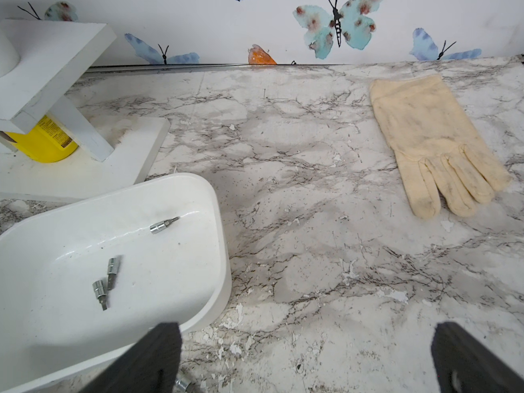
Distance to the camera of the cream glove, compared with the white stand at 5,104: farther.
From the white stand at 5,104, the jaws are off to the right as seen in the photo.
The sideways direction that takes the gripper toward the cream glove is right.
